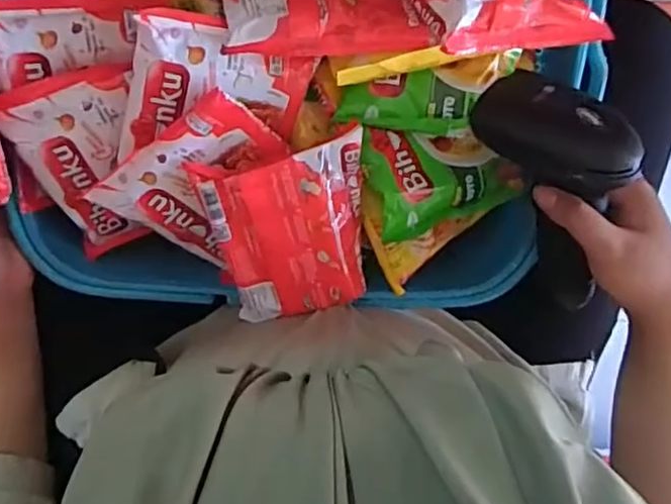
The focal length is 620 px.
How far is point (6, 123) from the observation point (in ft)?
1.165

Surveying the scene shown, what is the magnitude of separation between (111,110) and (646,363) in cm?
36.7

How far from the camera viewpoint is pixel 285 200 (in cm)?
38.2

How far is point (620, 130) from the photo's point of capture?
1.159ft

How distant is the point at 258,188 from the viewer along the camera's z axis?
0.376 meters

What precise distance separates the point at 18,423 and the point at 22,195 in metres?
0.166

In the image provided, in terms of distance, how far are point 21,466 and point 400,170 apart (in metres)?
0.316

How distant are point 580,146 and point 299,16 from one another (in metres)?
0.175

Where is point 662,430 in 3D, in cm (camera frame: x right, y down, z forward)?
(20.0, 11.0, 40.7)

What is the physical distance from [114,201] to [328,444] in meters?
0.208

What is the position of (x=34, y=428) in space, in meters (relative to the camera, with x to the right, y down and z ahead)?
(-0.220, 0.129, 0.442)

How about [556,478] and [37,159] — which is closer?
[556,478]

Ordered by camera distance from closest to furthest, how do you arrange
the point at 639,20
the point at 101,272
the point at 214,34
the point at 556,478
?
the point at 556,478
the point at 214,34
the point at 101,272
the point at 639,20

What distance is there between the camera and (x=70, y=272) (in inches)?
17.09

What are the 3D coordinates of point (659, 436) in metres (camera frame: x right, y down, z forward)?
(0.199, 0.114, 0.408)

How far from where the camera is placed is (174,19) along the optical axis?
1.094 feet

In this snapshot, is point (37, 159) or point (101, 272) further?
point (101, 272)

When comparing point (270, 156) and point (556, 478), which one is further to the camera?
point (270, 156)

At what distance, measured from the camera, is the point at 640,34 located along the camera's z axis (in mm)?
528

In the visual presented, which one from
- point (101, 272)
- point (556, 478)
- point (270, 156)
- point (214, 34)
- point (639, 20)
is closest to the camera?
point (556, 478)

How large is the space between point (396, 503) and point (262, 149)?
0.219 m

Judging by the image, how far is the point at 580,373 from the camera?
50.7cm

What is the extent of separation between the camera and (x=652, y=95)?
0.533 meters
